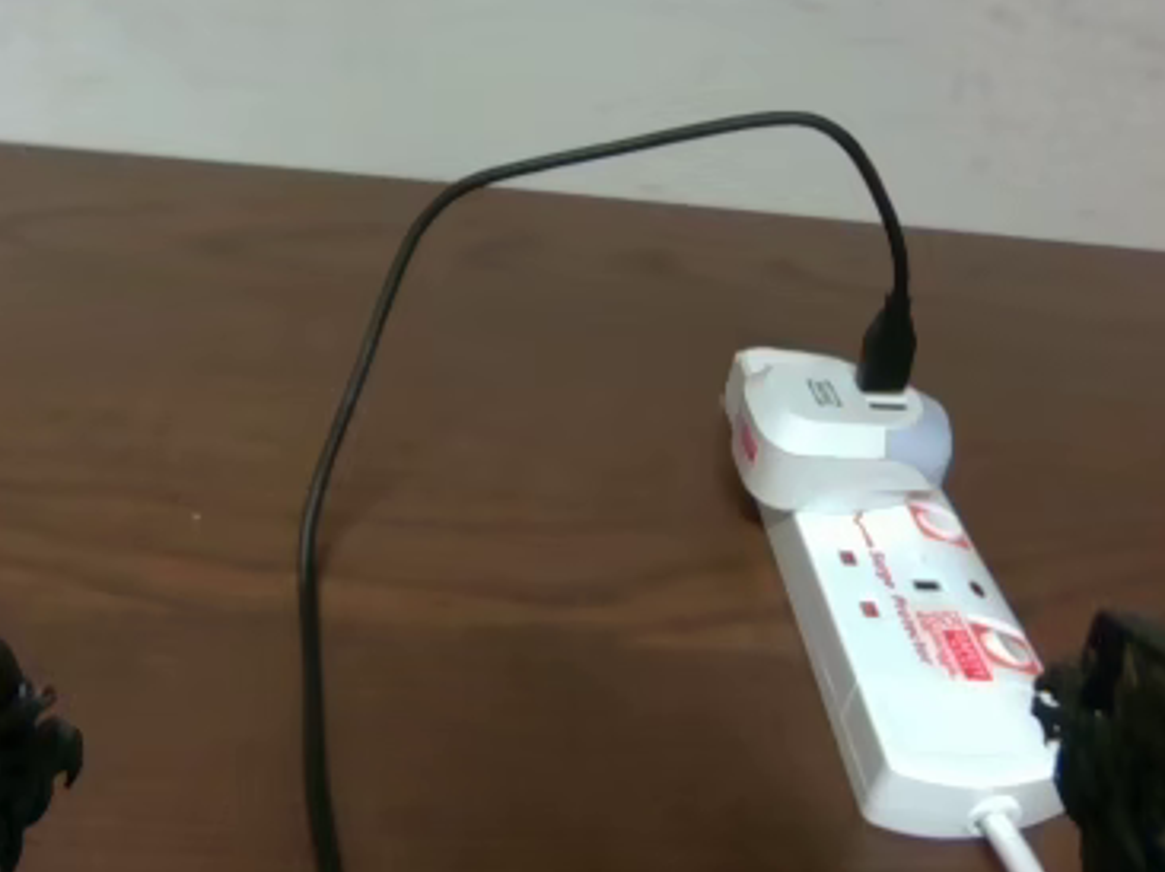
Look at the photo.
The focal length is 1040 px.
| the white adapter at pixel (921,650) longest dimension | 0.154 m |
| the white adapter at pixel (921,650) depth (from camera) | 0.298 m |
